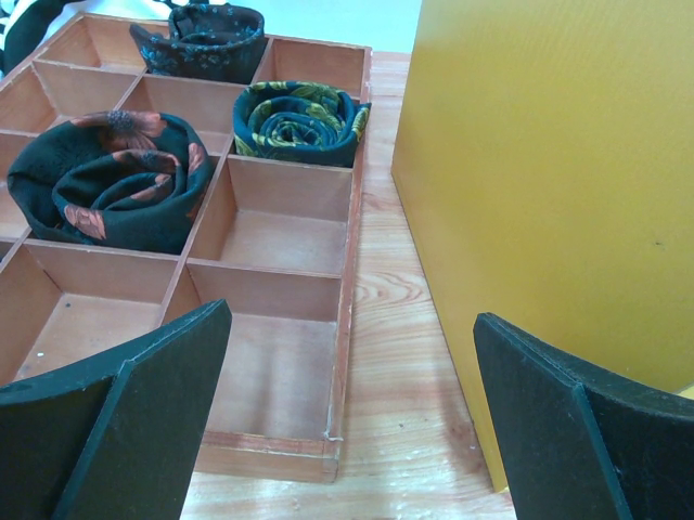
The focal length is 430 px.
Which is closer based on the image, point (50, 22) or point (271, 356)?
point (271, 356)

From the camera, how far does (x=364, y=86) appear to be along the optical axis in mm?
340

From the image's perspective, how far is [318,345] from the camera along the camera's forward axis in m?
0.244

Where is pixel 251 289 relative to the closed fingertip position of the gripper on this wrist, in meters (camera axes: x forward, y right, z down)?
(0.084, -0.056, -0.004)

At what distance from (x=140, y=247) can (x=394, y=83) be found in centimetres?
31.2

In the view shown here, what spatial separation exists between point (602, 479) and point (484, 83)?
161mm

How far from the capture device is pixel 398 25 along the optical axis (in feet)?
1.604

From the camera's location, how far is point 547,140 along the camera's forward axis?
144 mm

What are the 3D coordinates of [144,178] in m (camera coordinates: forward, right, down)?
(0.252, -0.125, -0.051)

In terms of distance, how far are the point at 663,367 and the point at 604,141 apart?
0.206 feet

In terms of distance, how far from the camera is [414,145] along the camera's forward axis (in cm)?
28.0

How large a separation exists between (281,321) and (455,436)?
4.55 inches

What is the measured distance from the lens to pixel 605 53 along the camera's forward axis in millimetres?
116

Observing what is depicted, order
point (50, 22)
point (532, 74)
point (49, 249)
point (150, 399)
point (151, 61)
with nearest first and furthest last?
point (150, 399), point (532, 74), point (49, 249), point (151, 61), point (50, 22)

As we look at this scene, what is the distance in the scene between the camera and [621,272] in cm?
11.5

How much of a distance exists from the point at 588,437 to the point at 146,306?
239 mm

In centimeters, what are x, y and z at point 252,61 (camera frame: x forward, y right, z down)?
(33.6, -8.1, -16.2)

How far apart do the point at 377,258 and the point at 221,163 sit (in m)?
0.118

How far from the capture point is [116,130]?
246mm

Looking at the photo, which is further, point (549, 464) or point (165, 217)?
point (165, 217)

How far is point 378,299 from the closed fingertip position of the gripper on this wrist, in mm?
120

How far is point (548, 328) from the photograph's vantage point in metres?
0.150

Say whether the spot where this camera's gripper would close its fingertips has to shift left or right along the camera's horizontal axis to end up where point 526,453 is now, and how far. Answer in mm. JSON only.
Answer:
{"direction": "right", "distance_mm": 44}

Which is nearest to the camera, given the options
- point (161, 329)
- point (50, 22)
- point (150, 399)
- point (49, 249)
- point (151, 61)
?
point (150, 399)

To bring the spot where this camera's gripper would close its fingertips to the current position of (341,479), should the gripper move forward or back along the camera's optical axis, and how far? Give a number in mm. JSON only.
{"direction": "forward", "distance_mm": 53}

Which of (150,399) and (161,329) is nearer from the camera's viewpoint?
(150,399)

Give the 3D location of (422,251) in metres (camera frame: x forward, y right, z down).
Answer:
(0.282, 0.046, -0.008)
